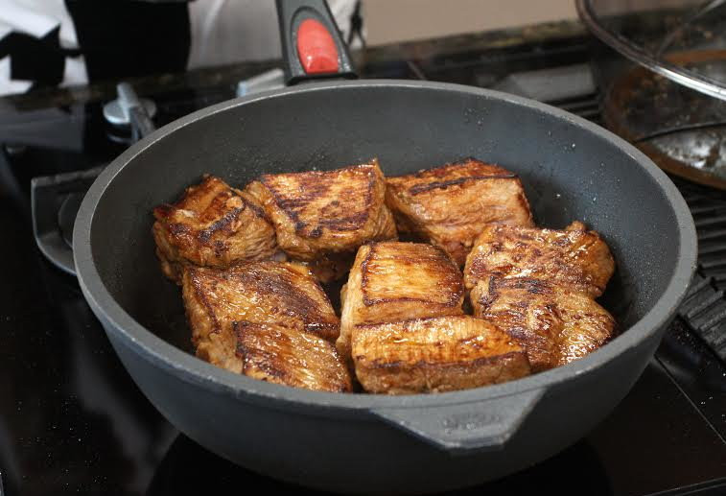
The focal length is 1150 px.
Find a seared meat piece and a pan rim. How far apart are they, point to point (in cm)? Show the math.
Seared meat piece: pixel (434, 356), depth ~ 54.6 cm
Pan rim: pixel (365, 401), depth ~ 46.9 cm
Offset across the image ~ 3.5 cm
Depth offset = 54.6 - 46.9 = 7.7 cm
Straight-line distance = sqrt(offset across the image**2 + depth offset**2) = sqrt(3.5**2 + 7.7**2) = 8.5 cm
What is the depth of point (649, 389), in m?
0.633
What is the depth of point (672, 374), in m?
0.642
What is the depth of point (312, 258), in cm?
67.4
